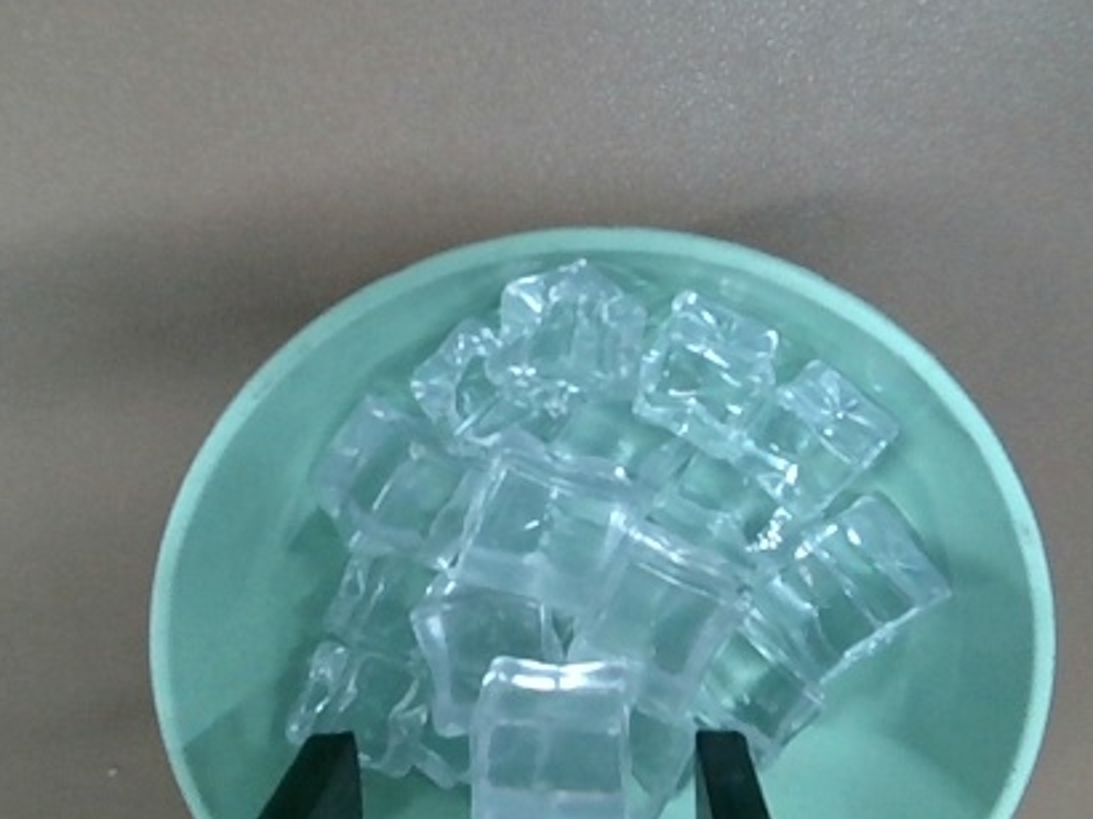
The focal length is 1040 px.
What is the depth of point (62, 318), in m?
0.20
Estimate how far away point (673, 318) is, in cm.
15.8
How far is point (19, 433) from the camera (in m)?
0.20
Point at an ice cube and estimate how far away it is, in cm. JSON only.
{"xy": [707, 369], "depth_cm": 16.3}
